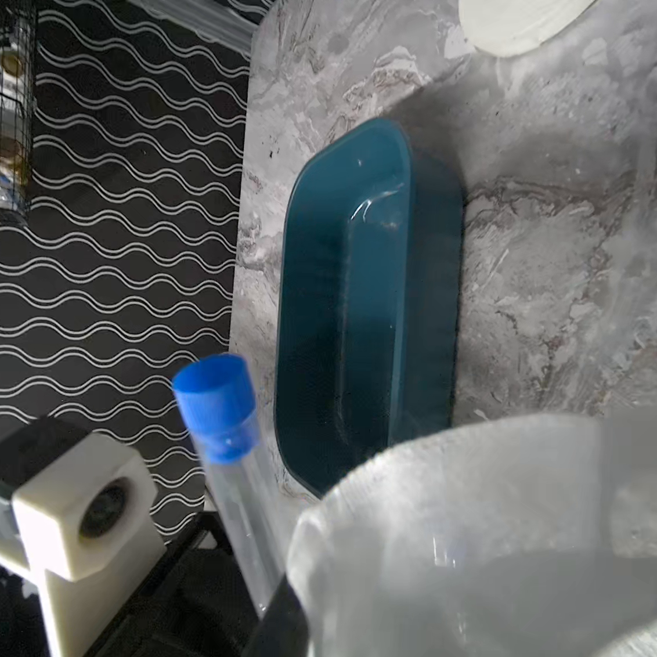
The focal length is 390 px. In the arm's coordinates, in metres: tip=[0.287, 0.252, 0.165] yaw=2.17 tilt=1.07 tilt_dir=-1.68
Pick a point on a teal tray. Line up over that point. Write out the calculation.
Teal tray: pixel (358, 289)
Where the gripper would land: (622, 487)
Offset right in the image ≈ -0.203 m
Offset up in the image ≈ 0.133 m
Image right, in the arm's axes = (cos(yaw), sin(yaw)) = (cos(2.17), sin(2.17)) = (-0.564, 0.826)
Image up, in the arm's axes = (-sin(yaw), cos(yaw)) = (-0.826, -0.564)
Move = offset right × image right + offset up × image up = -0.203 × (-0.564, 0.826) + 0.133 × (-0.826, -0.564) = (0.005, -0.243) m
New position = tip + move = (0.287, 0.252) + (0.005, -0.243) = (0.292, 0.009) m
Length of the move = √(0.005² + (-0.243)²) = 0.243 m
Already lined up (within 0.02 m)? 0.243 ≥ 0.02, so no
